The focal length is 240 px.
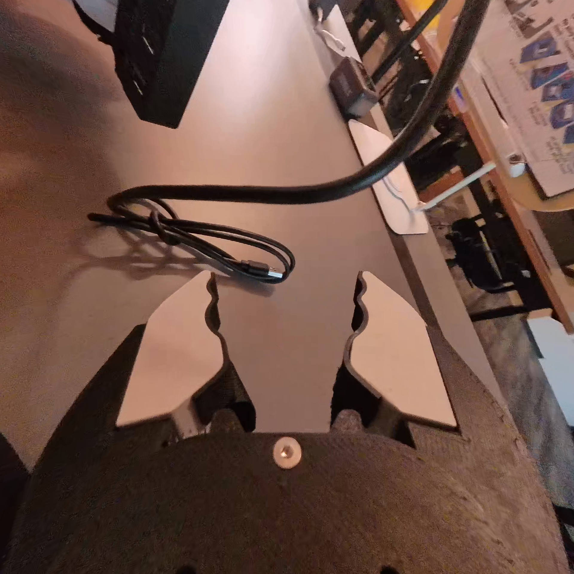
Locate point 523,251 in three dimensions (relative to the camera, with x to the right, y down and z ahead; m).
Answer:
(1.218, -0.182, 1.239)

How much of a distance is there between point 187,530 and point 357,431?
3.8 centimetres

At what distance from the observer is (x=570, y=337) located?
316.9 centimetres

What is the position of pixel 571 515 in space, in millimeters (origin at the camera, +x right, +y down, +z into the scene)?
(1711, 1378, 1450)

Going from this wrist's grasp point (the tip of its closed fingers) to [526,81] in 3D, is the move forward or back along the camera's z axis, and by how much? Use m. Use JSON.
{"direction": "forward", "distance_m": 0.149}

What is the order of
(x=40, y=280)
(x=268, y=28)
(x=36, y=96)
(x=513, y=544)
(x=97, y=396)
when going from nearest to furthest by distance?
(x=513, y=544) → (x=97, y=396) → (x=40, y=280) → (x=36, y=96) → (x=268, y=28)

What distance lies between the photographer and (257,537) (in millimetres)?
40

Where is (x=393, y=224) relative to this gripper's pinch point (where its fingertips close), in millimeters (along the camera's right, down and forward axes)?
(179, -96, 259)

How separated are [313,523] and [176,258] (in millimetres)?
176

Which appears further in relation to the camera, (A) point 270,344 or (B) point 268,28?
(B) point 268,28

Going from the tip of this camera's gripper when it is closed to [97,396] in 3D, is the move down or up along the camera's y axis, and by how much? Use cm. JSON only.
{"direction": "down", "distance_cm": 3.7}

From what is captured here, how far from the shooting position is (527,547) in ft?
0.14

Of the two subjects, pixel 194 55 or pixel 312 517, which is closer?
pixel 312 517

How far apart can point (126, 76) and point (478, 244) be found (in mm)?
1658

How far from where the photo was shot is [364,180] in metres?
0.08

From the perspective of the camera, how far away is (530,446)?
7.589 feet

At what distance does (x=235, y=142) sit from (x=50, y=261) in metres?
0.20

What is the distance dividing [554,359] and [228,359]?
4994mm

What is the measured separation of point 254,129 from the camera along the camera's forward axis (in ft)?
0.91

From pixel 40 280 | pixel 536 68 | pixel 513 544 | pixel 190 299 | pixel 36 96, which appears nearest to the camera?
pixel 513 544

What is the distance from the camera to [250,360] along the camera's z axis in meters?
0.19

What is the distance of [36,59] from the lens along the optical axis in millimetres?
165

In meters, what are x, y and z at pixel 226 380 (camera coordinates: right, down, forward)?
(-0.018, 0.028, 0.073)

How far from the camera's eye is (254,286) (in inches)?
8.41

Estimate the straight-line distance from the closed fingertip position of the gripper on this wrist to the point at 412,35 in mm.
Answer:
1676

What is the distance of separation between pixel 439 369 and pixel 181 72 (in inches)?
6.99
